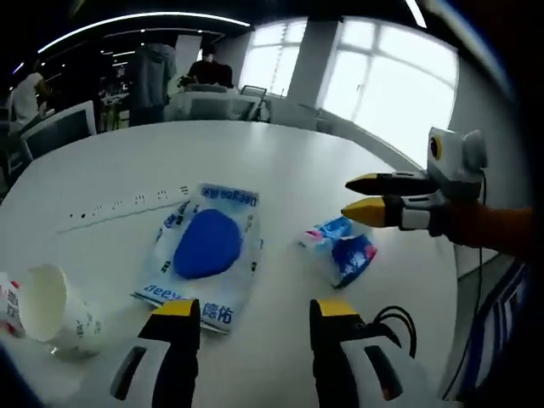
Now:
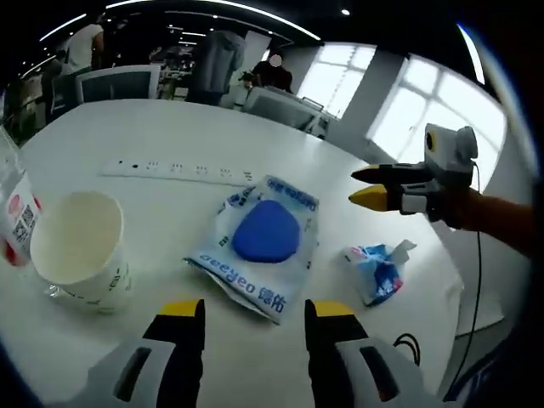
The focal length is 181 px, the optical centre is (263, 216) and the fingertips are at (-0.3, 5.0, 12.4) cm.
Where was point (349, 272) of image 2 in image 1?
[307, 259]
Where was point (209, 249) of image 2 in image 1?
[153, 278]
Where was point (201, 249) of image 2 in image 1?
[146, 280]
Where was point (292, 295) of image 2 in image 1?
[239, 302]
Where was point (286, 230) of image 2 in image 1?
[226, 236]
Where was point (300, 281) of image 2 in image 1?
[246, 286]
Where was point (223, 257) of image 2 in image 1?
[166, 283]
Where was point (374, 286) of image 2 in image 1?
[336, 266]
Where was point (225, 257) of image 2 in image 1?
[168, 282]
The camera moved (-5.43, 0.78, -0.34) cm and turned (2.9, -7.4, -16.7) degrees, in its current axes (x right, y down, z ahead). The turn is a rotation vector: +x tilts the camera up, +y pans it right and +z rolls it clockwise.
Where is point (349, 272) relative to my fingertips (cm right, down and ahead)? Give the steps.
In image 1: (307, 259)
Lens distortion: too large to triangulate
Estimated depth ~ 22.7 cm
Right of the camera ~ 12.2 cm
Down from the camera ~ 8.0 cm
From the fingertips = (right, down, depth) - fingertips = (12.2, 8.0, 22.7) - (-0.3, 5.0, 12.4) = (12.5, 3.0, 10.3) cm
Between the fingers? no
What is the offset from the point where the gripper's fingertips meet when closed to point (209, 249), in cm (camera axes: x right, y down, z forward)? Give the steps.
In image 1: (153, 278)
Lens distortion: too large to triangulate
Estimated depth ~ 16.4 cm
Right of the camera ~ -5.1 cm
Down from the camera ~ 3.2 cm
From the fingertips = (right, down, depth) - fingertips = (-5.1, 3.2, 16.4) - (-0.3, 5.0, 12.4) = (-4.8, -1.8, 4.0) cm
Between the fingers? no
